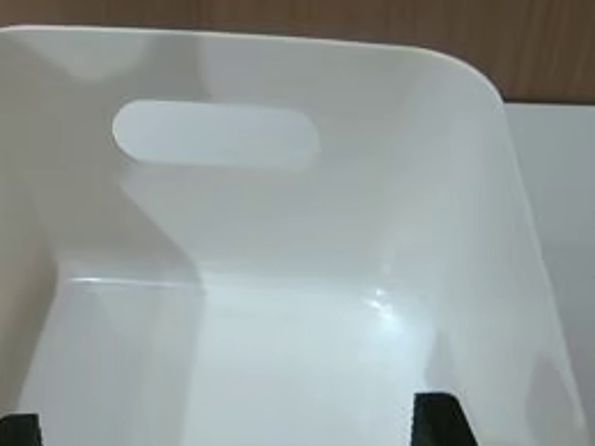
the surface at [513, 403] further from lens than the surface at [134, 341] nope
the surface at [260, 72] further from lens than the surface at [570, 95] nope
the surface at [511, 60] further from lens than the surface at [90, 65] yep
